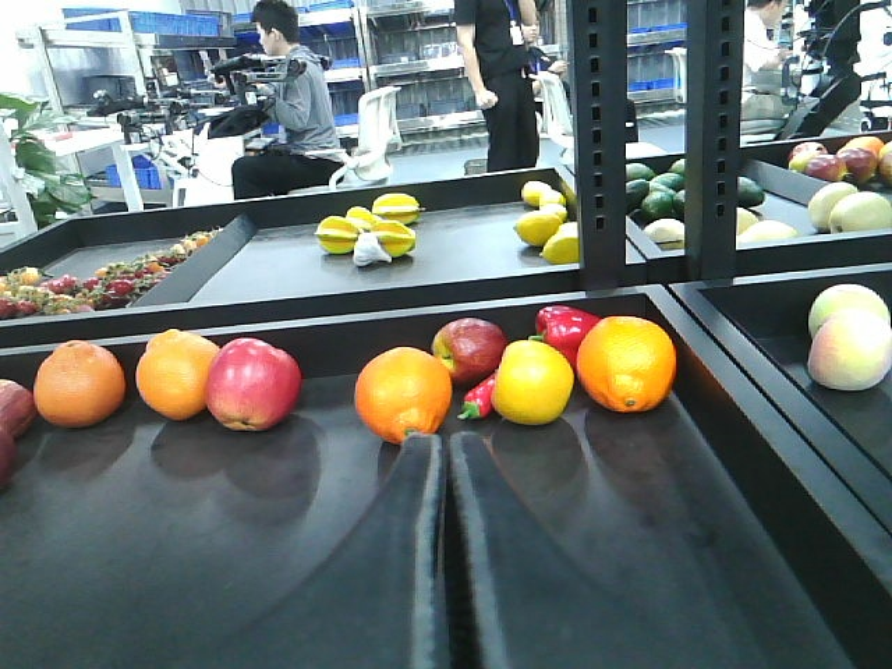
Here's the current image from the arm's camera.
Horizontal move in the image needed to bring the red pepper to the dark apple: right.
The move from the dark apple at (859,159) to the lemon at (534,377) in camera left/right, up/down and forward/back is 702mm left, 357mm down and 701mm back.
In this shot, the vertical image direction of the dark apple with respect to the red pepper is up.
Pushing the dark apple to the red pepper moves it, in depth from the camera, closer
